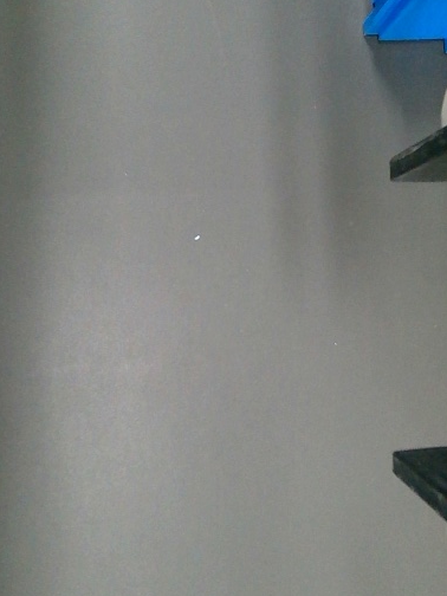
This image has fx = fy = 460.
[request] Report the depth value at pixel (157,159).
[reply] 56.1 centimetres.
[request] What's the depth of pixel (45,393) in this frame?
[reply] 55.9 centimetres.
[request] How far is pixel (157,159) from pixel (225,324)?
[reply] 22.0 centimetres.
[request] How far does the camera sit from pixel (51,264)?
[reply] 55.3 centimetres.
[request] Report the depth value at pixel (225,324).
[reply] 58.1 centimetres.
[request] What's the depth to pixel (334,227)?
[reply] 59.1 centimetres.
